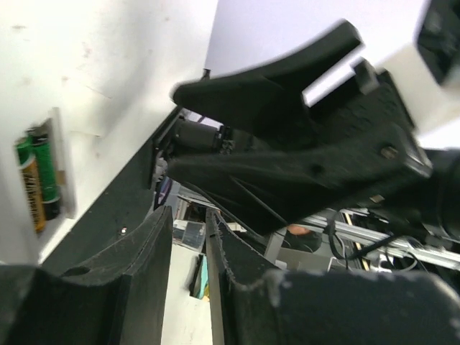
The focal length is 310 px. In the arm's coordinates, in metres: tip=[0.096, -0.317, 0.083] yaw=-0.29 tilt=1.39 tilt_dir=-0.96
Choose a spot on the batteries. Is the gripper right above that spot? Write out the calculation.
Batteries: pixel (36, 180)
Where the gripper would land: (45, 176)
Gap right in the image ~ 0.002 m
Gap up in the image ~ 0.042 m
Image right, in the arm's axes = (cos(yaw), sin(yaw)) = (cos(-0.29), sin(-0.29)) = (0.958, -0.286)
Image up, in the arm's axes = (-sin(yaw), cos(yaw)) = (0.286, 0.958)
Move = gap right * image right + gap up * image up = 0.002 * (0.958, -0.286) + 0.042 * (0.286, 0.958) = (0.014, 0.040) m
Target = tip + move = (0.096, -0.317) + (0.014, 0.040) = (0.110, -0.277) m
Distance to move = sqrt(0.014**2 + 0.040**2) = 0.042 m
Lined up (within 0.02 m)? 0.042 >= 0.02, so no
